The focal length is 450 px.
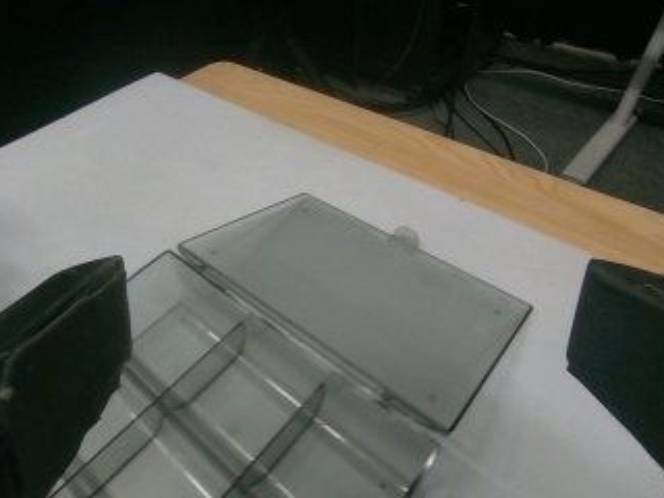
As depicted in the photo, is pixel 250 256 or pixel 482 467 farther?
pixel 250 256

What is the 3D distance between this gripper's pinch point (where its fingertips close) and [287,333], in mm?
120

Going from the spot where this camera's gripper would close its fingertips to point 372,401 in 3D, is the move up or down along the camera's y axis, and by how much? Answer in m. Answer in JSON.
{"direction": "down", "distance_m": 0.061}

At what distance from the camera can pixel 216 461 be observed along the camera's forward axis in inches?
8.65

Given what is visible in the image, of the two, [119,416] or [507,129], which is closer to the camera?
[119,416]

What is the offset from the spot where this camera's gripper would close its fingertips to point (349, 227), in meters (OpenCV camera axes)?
(0.011, -0.023, 0.223)

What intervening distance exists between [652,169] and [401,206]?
1.356m

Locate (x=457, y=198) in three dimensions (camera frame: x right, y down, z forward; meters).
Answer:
(0.096, -0.039, 0.356)

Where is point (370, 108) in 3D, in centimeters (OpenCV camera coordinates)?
(12.8, -47.8, 155.0)

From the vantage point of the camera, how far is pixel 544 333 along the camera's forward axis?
27.1cm

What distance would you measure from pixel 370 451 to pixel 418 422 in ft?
0.150

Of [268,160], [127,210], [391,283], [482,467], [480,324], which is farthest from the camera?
[268,160]

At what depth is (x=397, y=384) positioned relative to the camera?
0.249 metres

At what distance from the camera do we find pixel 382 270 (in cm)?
30.6

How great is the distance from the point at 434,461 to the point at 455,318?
3.42 inches

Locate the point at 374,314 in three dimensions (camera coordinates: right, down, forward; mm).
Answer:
(26, 40, 282)

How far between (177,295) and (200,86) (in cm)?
34.5

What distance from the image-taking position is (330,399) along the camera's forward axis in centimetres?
22.9

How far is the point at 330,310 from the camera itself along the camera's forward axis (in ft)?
0.934

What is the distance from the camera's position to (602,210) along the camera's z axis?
371mm

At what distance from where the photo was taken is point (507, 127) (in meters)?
1.553

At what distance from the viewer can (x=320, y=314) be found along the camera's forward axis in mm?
282

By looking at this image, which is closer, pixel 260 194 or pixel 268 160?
pixel 260 194

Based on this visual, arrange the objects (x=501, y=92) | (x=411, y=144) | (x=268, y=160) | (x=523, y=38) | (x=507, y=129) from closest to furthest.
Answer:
(x=268, y=160)
(x=411, y=144)
(x=507, y=129)
(x=501, y=92)
(x=523, y=38)

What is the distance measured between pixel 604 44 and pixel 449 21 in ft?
2.484

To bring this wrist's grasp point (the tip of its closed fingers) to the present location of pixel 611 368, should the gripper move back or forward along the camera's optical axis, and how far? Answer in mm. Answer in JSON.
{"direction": "back", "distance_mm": 31}

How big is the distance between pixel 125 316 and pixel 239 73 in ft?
1.778
